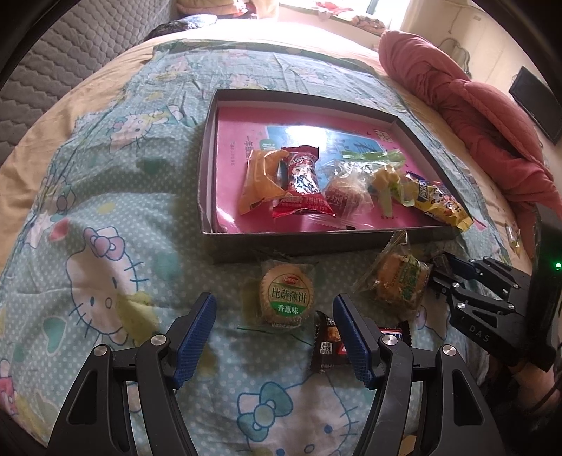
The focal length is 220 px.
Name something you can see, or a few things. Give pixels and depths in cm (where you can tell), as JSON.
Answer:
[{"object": "round cracker pack", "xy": [286, 298], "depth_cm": 12.2}, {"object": "grey cardboard tray", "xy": [291, 241], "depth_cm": 13.8}, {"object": "teal Hello Kitty sheet", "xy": [105, 274], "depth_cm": 11.0}, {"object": "red quilt", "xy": [474, 116]}]

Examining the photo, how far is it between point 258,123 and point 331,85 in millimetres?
266

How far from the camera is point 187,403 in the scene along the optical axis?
0.304ft

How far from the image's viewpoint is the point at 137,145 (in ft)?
0.59

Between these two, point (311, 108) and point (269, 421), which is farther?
point (311, 108)

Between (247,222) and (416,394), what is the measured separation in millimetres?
195

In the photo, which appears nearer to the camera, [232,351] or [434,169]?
[232,351]

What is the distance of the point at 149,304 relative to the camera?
0.11m

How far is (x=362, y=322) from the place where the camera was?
8.3 centimetres

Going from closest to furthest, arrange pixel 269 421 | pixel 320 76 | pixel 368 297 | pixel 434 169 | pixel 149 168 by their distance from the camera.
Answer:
pixel 269 421, pixel 368 297, pixel 149 168, pixel 434 169, pixel 320 76

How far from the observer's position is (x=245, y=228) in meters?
0.16

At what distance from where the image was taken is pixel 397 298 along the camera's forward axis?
13.5 centimetres

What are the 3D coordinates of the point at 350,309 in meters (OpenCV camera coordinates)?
(0.034, 0.032, 0.093)

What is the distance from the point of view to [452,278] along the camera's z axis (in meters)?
0.15

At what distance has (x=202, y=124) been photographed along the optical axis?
0.22m

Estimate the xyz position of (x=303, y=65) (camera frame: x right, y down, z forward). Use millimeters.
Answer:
(65, -430, 401)

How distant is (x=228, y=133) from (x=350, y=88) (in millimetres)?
353

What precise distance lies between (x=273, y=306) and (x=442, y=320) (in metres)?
0.17
